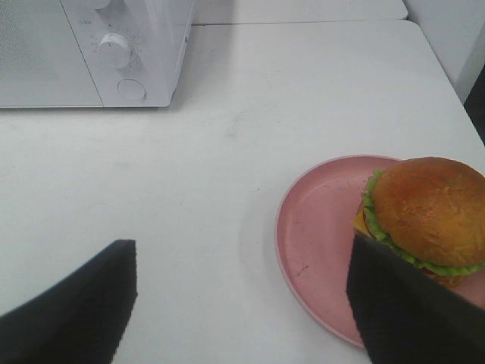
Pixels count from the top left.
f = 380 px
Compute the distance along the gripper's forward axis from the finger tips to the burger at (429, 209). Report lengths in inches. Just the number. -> 6.8
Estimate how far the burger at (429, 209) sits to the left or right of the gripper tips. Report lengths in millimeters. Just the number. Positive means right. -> +155
